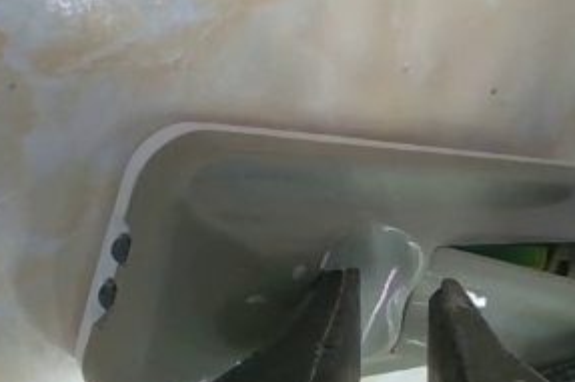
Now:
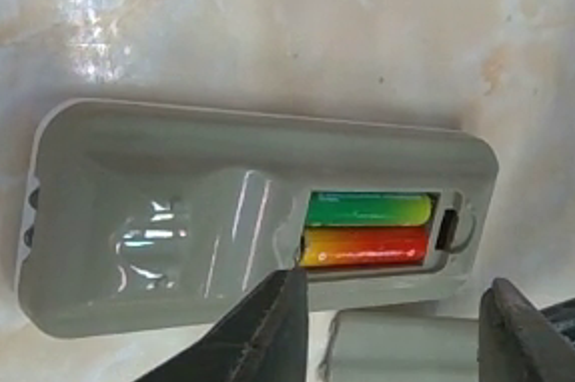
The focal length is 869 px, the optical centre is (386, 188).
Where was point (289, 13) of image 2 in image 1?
[409, 16]
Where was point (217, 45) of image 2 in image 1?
[321, 60]
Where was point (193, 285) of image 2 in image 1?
hidden
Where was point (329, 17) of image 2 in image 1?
[452, 19]
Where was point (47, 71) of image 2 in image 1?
[113, 104]
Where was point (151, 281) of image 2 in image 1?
hidden
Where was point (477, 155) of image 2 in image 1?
out of view
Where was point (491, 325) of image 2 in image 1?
on the gripper
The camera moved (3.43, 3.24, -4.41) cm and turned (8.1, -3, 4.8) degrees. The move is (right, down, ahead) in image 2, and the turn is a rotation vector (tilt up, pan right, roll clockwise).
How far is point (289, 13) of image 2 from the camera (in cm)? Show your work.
In image 1: (409, 16)
Lens distortion: small
With the camera's turn undone = (409, 16) rotated by (-8.1, 3, -4.8) degrees = (445, 137)
Parallax in x = 445 - 289 = 156 px
Pixels from centre = 445 - 386 = 59 px
Depth = (focal length × move right - pixels from centre × move ahead) / parallax = (869 × 3.43 - 59 × (-4.41)) / 156 = (2980.67 - (-260.19)) / 156 = 3240.86 / 156 = 20.8 cm
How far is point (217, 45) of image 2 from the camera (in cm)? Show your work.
In image 1: (321, 60)
Lens distortion: small
With the camera's turn undone = (321, 60) rotated by (-8.1, 3, -4.8) degrees = (362, 188)
Parallax in x = 362 - 217 = 145 px
Pixels from centre = 362 - 386 = -24 px
Depth = (focal length × move right - pixels from centre × move ahead) / parallax = (869 × 3.43 - (-24) × (-4.41)) / 145 = (2980.67 - 105.84) / 145 = 2874.83 / 145 = 19.8 cm
